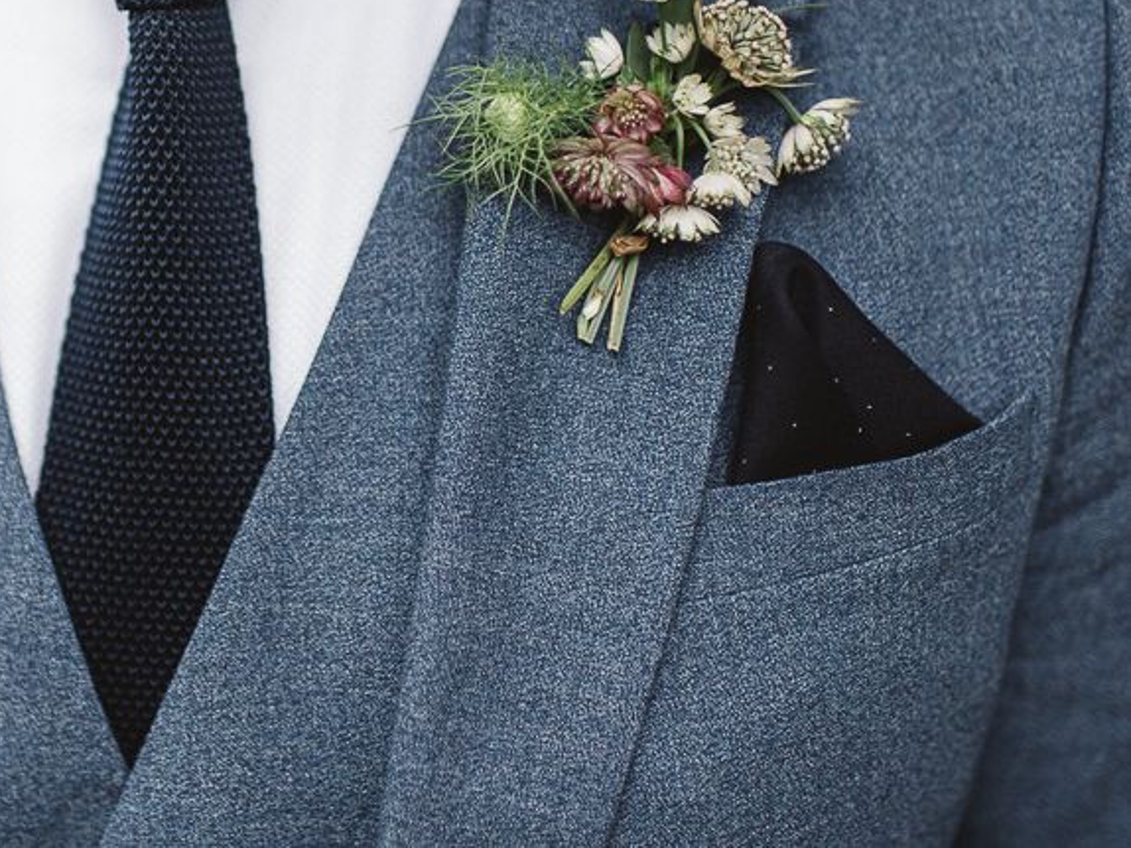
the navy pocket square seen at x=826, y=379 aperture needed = 6 centimetres.
